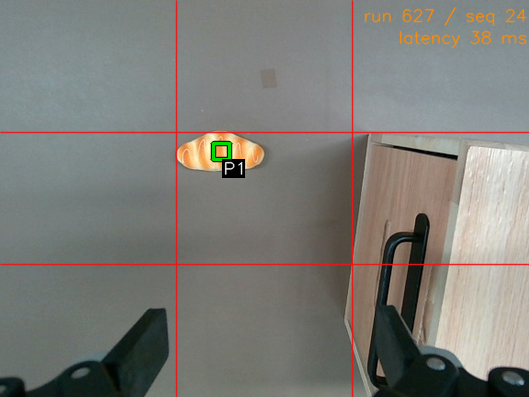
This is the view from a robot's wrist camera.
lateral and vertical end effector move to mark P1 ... Left by 10.2 cm, then up by 3.4 cm.
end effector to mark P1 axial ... 40.2 cm.
